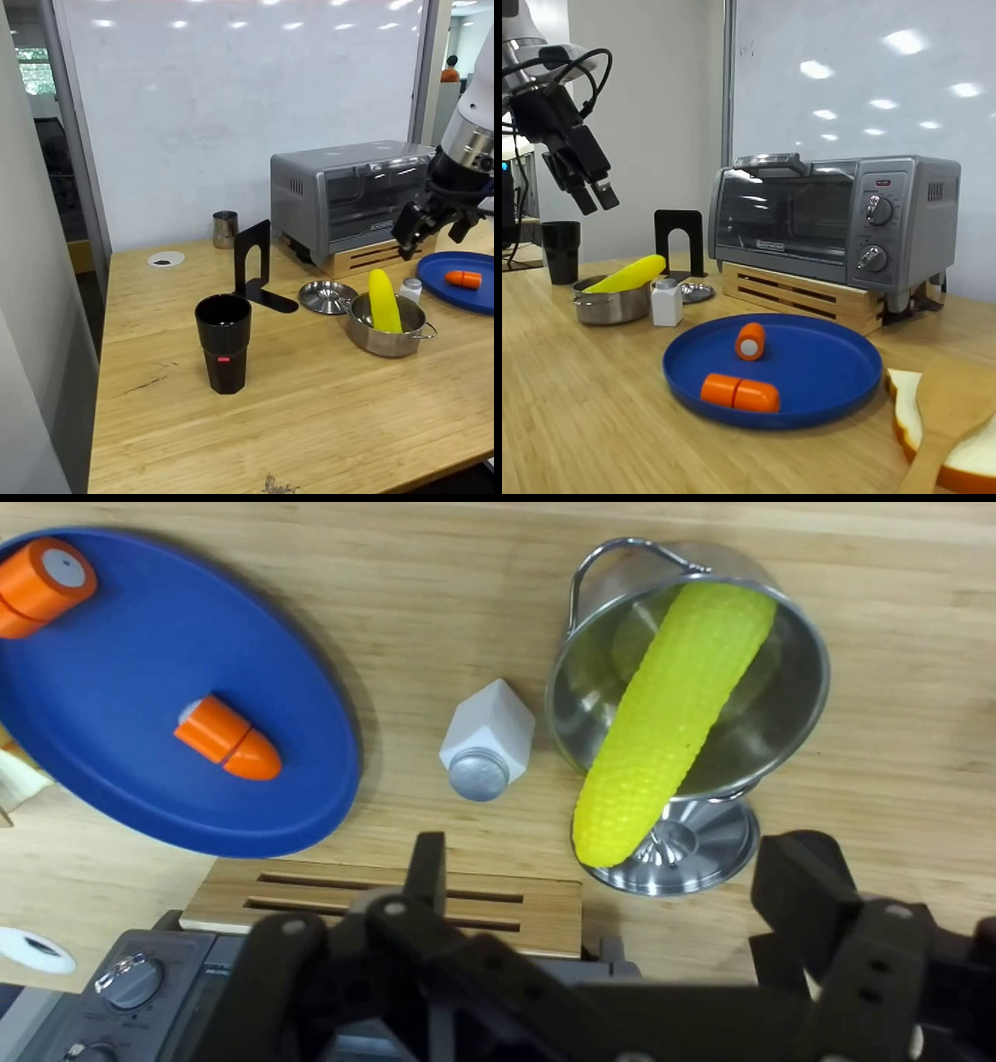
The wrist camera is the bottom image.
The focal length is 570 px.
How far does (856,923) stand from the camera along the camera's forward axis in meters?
0.110

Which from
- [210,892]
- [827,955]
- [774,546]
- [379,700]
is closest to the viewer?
[827,955]

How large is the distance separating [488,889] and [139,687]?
0.911 feet

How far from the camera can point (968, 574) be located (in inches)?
10.20

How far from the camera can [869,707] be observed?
310 millimetres

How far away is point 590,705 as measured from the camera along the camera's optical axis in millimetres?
300

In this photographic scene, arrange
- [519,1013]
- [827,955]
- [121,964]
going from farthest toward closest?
[121,964] → [827,955] → [519,1013]

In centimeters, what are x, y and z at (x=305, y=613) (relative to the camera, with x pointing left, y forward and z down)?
(10.9, 32.1, -9.7)

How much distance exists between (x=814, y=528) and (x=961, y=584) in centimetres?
7.6

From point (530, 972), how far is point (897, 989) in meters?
0.055

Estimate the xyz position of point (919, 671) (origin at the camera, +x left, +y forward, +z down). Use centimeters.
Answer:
(-21.5, 29.3, -5.9)

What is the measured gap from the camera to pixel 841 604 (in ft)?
0.903

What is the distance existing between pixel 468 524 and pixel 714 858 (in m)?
0.268

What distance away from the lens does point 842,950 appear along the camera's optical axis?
95 mm

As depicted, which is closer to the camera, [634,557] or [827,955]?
[827,955]

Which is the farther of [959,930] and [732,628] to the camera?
[959,930]

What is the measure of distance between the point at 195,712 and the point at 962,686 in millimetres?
424

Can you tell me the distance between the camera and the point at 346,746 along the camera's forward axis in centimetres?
37.5

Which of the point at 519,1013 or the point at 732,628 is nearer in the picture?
the point at 519,1013

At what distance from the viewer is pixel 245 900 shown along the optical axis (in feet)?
1.481

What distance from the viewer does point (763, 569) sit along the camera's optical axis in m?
0.257

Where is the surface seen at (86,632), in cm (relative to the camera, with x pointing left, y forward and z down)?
(24.9, 34.4, -9.3)

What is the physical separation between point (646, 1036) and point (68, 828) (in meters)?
0.576
